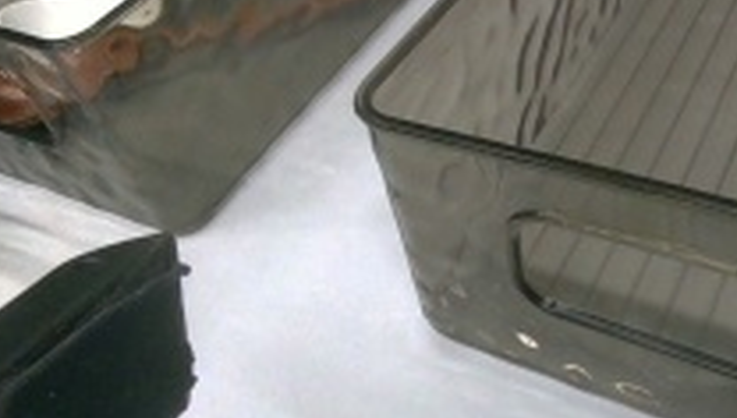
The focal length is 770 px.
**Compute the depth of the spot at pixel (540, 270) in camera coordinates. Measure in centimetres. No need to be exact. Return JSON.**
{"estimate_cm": 21}

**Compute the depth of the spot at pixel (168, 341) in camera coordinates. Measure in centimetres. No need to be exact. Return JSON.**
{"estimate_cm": 8}

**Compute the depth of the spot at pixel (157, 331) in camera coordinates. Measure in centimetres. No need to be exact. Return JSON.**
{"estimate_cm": 8}

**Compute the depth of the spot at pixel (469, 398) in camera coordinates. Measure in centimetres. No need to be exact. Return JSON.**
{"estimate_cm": 19}

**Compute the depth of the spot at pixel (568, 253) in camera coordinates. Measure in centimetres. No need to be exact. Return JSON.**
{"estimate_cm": 21}

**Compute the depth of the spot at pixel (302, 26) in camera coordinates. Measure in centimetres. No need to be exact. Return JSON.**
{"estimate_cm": 27}

